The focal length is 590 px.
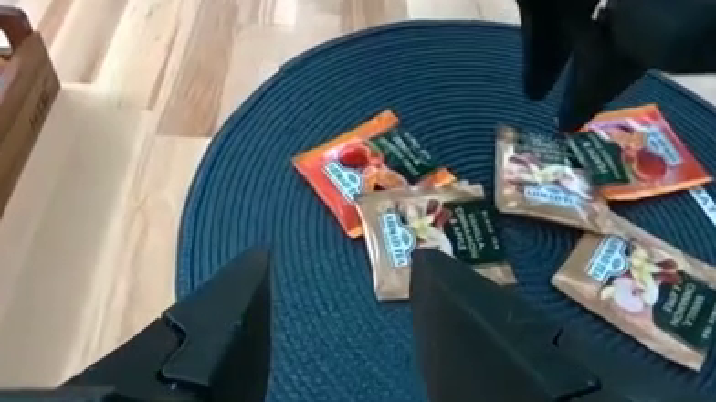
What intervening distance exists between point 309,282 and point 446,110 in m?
0.16

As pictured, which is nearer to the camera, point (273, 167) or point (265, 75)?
point (273, 167)

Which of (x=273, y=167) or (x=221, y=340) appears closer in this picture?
(x=221, y=340)

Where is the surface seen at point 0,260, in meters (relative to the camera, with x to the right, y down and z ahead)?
(-0.196, 0.033, 0.308)

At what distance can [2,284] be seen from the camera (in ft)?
0.99

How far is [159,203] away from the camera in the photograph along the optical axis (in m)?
0.34

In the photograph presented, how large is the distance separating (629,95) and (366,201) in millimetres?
212

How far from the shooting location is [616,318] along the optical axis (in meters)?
0.32

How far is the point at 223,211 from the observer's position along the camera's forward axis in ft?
1.12

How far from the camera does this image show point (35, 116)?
0.36 metres

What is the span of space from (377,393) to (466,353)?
0.22 metres

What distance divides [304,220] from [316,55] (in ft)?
0.47

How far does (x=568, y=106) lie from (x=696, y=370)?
0.14m

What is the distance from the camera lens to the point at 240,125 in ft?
1.25

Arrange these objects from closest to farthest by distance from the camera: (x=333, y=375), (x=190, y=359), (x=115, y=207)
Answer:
(x=190, y=359) < (x=333, y=375) < (x=115, y=207)

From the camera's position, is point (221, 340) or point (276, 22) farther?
point (276, 22)

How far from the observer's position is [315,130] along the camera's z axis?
0.38 m

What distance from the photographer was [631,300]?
0.33 metres

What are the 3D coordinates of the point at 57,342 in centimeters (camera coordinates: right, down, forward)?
(-15.0, 7.1, 28.5)

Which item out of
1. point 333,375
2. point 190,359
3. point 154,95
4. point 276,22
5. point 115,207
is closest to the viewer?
point 190,359

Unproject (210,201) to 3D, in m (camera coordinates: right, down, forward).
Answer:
(-0.087, 0.001, 0.343)

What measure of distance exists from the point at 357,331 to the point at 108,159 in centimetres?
18.7

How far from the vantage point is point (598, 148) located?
387 mm
